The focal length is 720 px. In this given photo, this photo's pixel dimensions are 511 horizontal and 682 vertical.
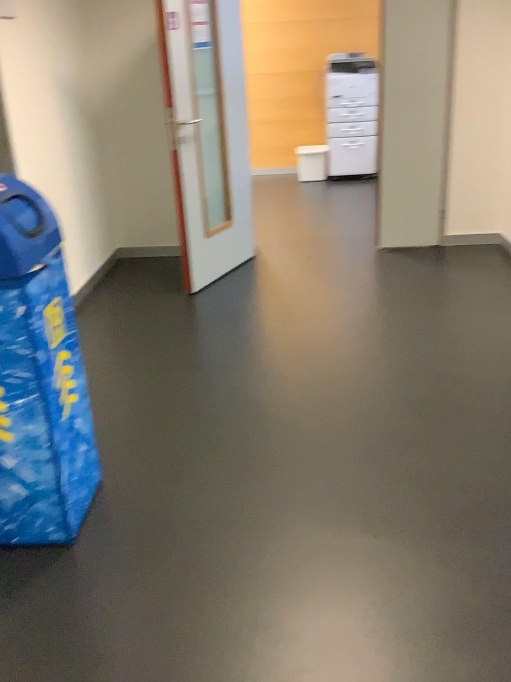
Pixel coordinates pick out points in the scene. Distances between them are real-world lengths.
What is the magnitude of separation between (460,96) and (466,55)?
26 centimetres

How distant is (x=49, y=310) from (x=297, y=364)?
4.86 feet

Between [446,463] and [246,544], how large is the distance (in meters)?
0.81

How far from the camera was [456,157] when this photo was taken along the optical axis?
489cm

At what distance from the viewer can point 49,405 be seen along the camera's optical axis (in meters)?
2.24

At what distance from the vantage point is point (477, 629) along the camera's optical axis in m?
1.83

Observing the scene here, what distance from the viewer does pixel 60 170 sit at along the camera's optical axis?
14.4 ft

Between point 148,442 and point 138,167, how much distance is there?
8.90 feet

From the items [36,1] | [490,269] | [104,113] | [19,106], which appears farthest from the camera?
[104,113]

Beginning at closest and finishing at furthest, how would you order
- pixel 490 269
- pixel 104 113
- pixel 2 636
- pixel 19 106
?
1. pixel 2 636
2. pixel 19 106
3. pixel 490 269
4. pixel 104 113

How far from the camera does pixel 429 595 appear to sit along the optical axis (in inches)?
77.2

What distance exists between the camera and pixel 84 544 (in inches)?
89.8

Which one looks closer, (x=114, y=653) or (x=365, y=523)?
(x=114, y=653)

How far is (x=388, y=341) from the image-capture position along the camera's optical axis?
3.61 m

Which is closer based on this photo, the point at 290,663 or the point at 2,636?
the point at 290,663

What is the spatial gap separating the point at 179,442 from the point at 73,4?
10.5 ft

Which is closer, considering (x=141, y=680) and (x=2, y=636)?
(x=141, y=680)

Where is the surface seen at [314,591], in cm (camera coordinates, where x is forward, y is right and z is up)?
(201, 16, -70)

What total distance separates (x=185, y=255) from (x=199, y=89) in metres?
1.05

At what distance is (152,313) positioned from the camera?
13.8 ft

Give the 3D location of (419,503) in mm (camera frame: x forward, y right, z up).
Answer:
(2355, 538, -533)

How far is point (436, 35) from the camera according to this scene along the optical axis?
4.67 meters

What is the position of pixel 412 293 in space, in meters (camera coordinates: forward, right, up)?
(4.26, 0.93, 0.28)
